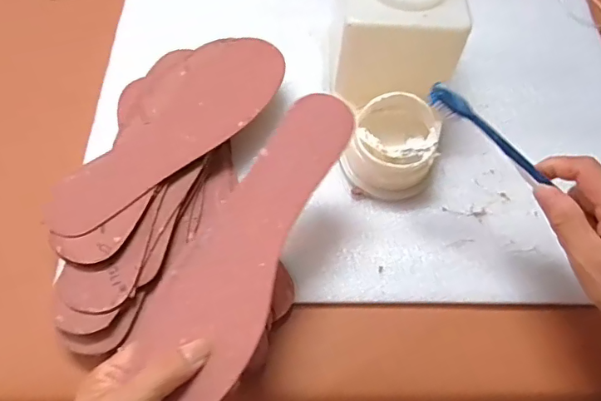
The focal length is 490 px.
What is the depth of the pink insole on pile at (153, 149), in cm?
40.7
